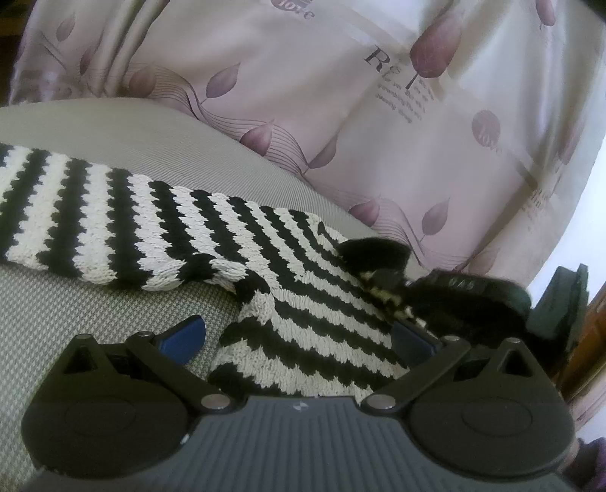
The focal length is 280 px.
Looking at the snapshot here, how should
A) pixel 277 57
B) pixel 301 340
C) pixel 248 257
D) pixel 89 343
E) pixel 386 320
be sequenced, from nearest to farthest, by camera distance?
pixel 89 343, pixel 301 340, pixel 248 257, pixel 386 320, pixel 277 57

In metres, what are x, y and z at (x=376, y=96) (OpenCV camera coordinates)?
(0.130, -0.269, 0.423)

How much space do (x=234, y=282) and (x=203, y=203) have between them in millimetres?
124

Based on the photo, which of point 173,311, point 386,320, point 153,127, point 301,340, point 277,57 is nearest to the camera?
point 173,311

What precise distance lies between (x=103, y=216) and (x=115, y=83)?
0.47 meters

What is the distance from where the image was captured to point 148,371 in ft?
0.24

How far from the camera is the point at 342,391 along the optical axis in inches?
6.54

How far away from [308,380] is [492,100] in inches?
24.00

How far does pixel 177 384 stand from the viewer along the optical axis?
2.59 inches

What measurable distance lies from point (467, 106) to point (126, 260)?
0.60 meters

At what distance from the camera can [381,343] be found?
0.787 ft

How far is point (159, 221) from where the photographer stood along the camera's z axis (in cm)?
19.6

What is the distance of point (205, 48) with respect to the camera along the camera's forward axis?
41.3 cm

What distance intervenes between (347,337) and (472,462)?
0.604 ft

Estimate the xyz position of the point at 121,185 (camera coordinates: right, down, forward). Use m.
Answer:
(-0.151, -0.058, 0.201)

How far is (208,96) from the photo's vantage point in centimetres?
48.3

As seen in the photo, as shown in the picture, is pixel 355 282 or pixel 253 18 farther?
pixel 253 18

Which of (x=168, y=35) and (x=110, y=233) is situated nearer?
(x=110, y=233)

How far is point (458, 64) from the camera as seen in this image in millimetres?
366

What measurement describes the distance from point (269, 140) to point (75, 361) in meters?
0.52

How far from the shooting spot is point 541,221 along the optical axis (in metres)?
0.53

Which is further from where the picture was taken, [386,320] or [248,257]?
[386,320]

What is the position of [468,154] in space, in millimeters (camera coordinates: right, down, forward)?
(350, -206, 493)
